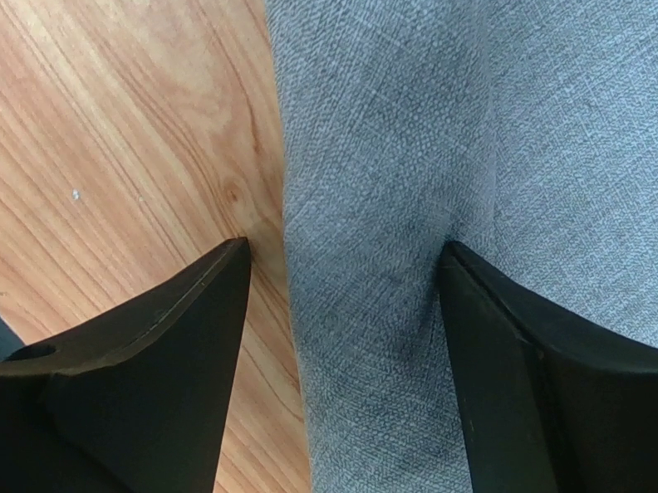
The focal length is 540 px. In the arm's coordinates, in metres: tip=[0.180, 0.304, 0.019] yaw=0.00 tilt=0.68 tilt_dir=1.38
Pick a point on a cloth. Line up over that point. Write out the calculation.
Cloth: at (541, 112)
Spot straight below the gripper: (342, 253)
Offset right in the image ≈ 0.059 m
Offset up in the image ≈ 0.037 m
Image right, in the arm's axes = (cos(yaw), sin(yaw)) = (cos(0.00), sin(0.00)) = (1.000, 0.000)
Image up, in the arm's axes = (-sin(yaw), cos(yaw)) = (0.000, 1.000)
Move = offset right * image right + offset up * image up = 0.059 * (1.000, 0.000) + 0.037 * (0.000, 1.000) = (0.059, 0.037) m
Target = tip + move = (0.180, 0.304) + (0.059, 0.037) = (0.239, 0.341) m
Length of the move = sqrt(0.059^2 + 0.037^2) = 0.070 m
Lined up to begin with (within 0.02 m)? 0.070 >= 0.02, so no
